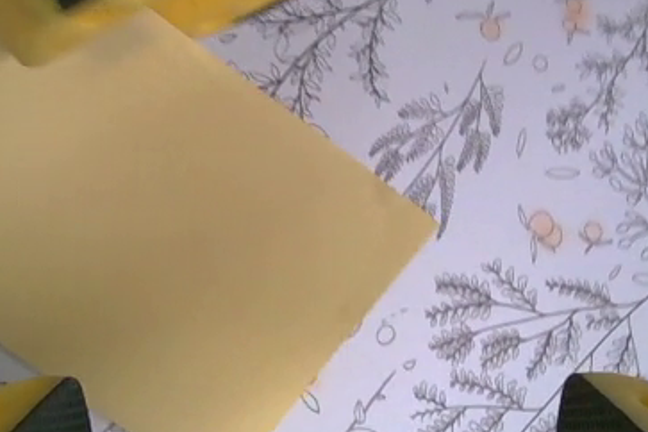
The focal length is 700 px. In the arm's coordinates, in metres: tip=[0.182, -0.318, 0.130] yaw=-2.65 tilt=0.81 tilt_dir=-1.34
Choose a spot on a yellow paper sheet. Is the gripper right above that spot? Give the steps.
Yellow paper sheet: at (111, 206)
Going straight down, the gripper lands at: (220, 398)
Gap right in the picture ≈ -0.033 m
Gap up in the picture ≈ 0.051 m
Picture right, in the arm's axes = (cos(yaw), sin(yaw)) = (cos(-2.65), sin(-2.65)) = (-0.882, -0.472)
Picture up, in the arm's axes = (-sin(yaw), cos(yaw)) = (0.472, -0.882)
Move = gap right · picture right + gap up · picture up = -0.033 · (-0.882, -0.472) + 0.051 · (0.472, -0.882) = (0.053, -0.029) m
New position = tip + move = (0.182, -0.318) + (0.053, -0.029) = (0.235, -0.347) m
Distance to move = √(0.053² + (-0.029)²) = 0.060 m
Lined up (within 0.02 m)? 0.060 ≥ 0.02, so no
